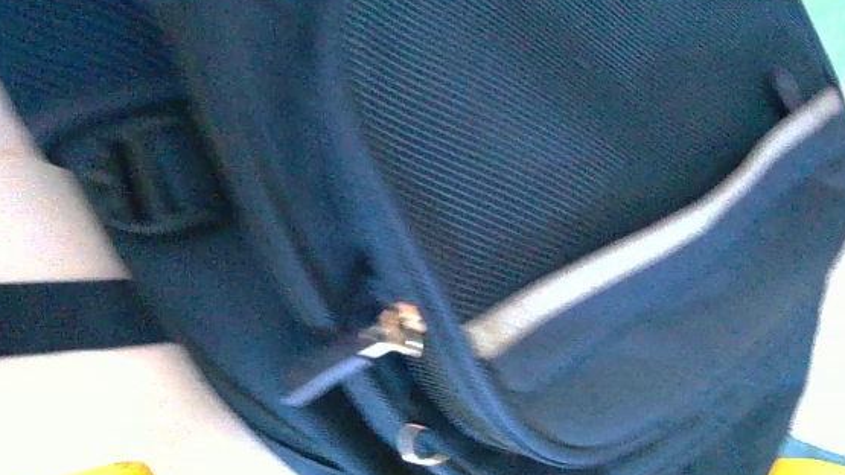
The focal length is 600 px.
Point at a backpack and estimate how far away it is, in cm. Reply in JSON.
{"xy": [481, 191], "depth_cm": 15.8}
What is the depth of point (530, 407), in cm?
15.8
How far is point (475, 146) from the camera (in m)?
0.159
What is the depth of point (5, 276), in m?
0.198
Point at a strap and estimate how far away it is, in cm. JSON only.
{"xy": [61, 315], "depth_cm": 20.1}
